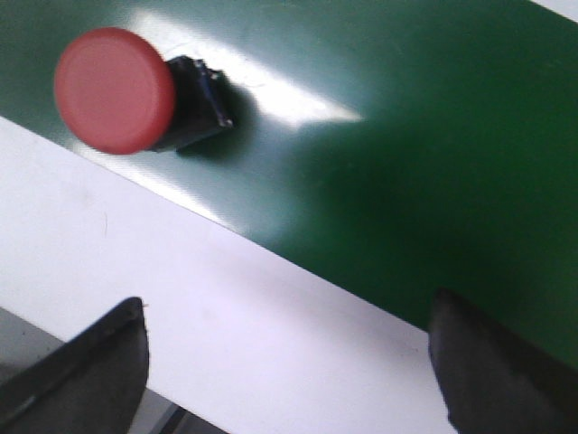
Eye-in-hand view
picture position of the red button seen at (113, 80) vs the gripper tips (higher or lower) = Higher.
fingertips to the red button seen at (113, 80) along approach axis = 1.7 in.
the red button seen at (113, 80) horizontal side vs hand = Left.
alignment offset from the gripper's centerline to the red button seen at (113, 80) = 2.2 in left, 2.3 in up.
